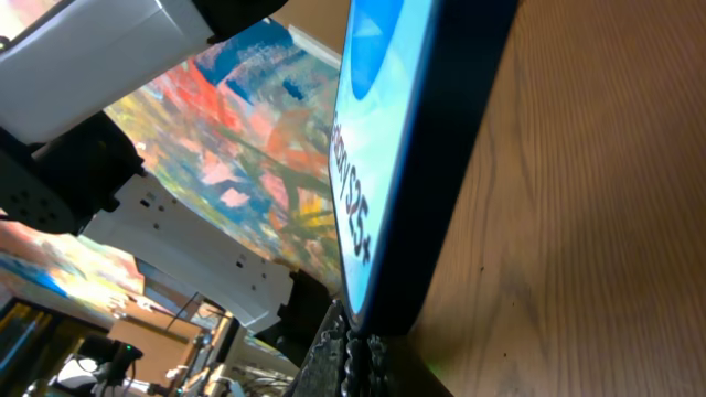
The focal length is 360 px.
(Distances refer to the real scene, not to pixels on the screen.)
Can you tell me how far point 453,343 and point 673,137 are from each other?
25.9 cm

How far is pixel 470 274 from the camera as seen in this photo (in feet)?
1.302

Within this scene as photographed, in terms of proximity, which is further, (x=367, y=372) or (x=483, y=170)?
(x=483, y=170)

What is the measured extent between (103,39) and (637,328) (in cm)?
36.9

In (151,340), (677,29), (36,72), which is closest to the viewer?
(36,72)

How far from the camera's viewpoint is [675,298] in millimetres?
216

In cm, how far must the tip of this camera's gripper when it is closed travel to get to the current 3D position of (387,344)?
2.8

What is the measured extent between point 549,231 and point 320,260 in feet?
4.399

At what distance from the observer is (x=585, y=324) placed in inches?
10.12

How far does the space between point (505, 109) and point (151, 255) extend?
1.527ft

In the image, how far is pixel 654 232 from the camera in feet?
0.802

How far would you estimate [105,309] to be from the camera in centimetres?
395.9

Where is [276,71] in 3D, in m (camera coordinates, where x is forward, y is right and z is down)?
(0.870, -0.179, -0.306)

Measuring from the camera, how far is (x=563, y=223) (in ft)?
1.041

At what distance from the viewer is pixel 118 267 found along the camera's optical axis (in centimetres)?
278.5

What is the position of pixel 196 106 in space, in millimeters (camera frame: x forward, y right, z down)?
(1036, -444, -263)

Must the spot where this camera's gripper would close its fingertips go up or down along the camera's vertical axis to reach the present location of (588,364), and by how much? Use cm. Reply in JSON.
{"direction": "down", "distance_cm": 8.0}

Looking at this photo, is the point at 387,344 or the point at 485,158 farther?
the point at 485,158

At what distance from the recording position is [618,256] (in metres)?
0.259

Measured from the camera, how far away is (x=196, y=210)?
4.992ft

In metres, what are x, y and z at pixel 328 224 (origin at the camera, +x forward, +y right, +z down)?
(1.362, -0.081, 0.105)

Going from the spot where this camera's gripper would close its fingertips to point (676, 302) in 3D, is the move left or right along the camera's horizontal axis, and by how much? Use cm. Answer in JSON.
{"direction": "right", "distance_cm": 19.8}

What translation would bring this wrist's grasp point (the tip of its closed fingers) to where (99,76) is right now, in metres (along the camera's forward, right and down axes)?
(0.125, -0.155, -0.110)

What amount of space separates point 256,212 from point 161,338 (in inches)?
131.80

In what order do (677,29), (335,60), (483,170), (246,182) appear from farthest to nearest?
1. (246,182)
2. (335,60)
3. (483,170)
4. (677,29)

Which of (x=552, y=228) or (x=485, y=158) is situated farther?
(x=485, y=158)

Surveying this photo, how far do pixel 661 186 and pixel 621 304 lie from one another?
0.091 m
